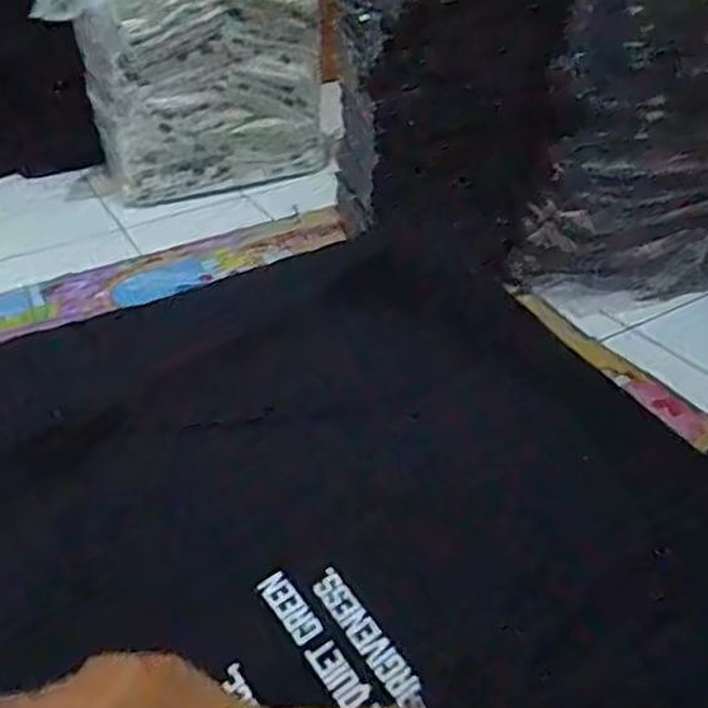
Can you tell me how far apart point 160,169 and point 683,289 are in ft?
3.781

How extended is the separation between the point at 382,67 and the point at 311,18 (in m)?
0.621

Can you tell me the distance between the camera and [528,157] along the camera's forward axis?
1.266 meters

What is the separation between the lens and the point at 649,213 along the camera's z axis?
1.280m

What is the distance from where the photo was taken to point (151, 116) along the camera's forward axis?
1.673 metres

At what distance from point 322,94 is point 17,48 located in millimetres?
930

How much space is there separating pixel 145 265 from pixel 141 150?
0.350m

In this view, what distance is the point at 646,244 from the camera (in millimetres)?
1304

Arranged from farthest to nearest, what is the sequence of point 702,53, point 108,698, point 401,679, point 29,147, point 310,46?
1. point 29,147
2. point 310,46
3. point 702,53
4. point 401,679
5. point 108,698

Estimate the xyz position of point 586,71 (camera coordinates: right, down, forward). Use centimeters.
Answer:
(38.0, -47.1, 121.5)

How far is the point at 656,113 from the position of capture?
48.37 inches

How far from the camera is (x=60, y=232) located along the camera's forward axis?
1.703m

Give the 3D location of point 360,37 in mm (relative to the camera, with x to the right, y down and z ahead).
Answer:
(11, -547, 1244)

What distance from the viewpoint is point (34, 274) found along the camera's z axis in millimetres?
1561

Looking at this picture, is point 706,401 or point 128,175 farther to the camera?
point 128,175

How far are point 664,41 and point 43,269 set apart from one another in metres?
1.251

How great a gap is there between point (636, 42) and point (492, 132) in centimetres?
25.4

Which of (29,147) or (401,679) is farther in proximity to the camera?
(29,147)

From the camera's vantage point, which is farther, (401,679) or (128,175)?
(128,175)

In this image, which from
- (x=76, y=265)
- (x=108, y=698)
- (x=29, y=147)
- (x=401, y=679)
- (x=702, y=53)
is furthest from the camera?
(x=29, y=147)

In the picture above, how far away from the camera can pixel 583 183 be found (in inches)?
50.39

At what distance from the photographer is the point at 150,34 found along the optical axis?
156.8 cm

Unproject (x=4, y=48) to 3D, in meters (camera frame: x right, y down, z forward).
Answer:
(-0.993, -0.877, 2.038)
